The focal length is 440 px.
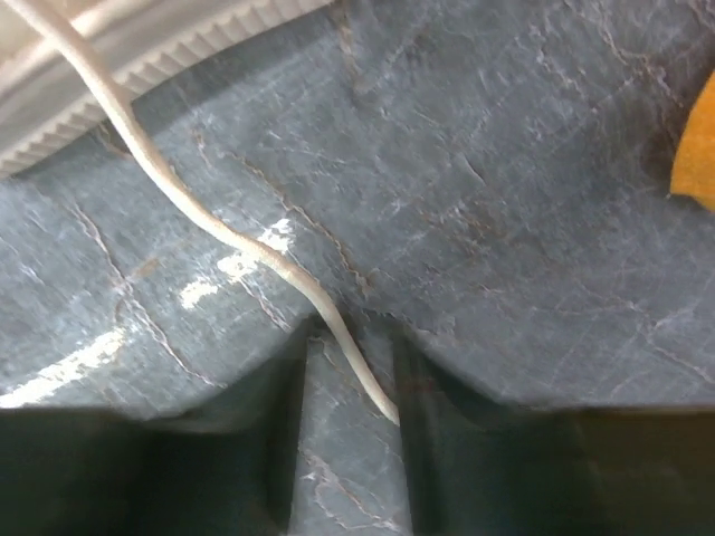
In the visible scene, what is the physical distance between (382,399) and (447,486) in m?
0.108

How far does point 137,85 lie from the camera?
12.5 cm

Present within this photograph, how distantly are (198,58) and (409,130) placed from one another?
6.4 cm

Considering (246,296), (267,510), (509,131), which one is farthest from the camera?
(246,296)

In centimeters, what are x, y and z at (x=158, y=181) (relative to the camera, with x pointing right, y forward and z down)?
(-6.2, 13.7, -2.8)

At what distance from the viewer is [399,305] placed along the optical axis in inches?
5.89

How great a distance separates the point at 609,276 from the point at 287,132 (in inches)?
4.51

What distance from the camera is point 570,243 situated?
5.56 inches

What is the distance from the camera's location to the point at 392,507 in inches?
7.14

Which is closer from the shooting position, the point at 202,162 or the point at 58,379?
the point at 202,162

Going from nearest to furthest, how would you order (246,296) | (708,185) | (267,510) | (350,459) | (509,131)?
(267,510), (708,185), (509,131), (246,296), (350,459)

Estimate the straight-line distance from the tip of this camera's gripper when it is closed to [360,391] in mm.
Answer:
28

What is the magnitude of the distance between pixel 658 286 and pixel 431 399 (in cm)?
11.0

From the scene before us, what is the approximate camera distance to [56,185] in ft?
0.452

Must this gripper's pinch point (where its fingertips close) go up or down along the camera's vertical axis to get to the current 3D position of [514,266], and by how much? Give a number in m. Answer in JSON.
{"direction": "up", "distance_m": 0.022}

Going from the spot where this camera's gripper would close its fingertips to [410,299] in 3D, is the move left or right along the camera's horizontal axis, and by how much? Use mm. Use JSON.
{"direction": "right", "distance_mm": 21}

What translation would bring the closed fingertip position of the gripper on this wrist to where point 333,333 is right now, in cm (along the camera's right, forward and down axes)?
(-0.6, 0.5, 0.2)

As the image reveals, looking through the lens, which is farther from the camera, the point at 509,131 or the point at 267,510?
the point at 509,131

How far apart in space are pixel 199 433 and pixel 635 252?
0.147 metres

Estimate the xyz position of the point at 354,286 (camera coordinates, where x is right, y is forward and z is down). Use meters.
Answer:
(0.000, 0.148, 0.006)

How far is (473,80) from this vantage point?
125mm

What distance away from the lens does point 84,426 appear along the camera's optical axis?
0.034m

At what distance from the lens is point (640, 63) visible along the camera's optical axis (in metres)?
0.123

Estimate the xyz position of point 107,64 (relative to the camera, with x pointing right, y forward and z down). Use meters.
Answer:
(-0.069, 0.120, -0.057)

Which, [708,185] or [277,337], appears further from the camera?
[277,337]

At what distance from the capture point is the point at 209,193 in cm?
13.8

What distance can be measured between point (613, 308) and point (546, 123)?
0.068 metres
